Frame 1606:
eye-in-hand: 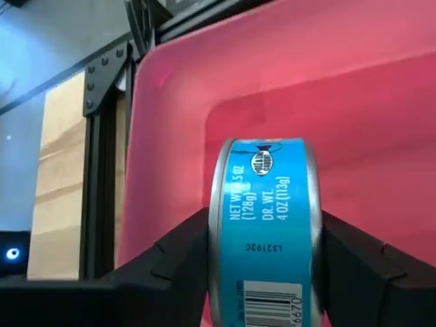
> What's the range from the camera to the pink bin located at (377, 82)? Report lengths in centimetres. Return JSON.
{"result_cm": 17.6}
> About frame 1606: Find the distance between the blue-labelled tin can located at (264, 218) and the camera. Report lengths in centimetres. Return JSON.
{"result_cm": 8.4}
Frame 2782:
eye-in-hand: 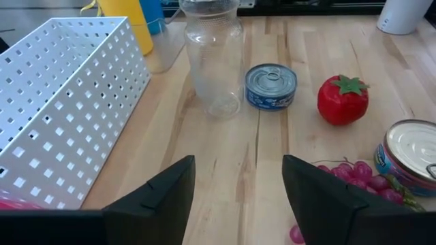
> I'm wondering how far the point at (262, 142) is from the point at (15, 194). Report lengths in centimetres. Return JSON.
{"result_cm": 27.8}
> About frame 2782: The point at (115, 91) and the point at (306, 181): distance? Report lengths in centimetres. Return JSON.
{"result_cm": 31.8}
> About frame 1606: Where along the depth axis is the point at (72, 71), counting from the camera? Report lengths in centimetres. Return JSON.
{"result_cm": 209.8}
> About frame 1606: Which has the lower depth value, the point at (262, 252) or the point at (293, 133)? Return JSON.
{"result": "point at (262, 252)"}
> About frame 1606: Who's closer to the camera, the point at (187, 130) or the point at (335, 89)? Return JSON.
{"result": "point at (335, 89)"}
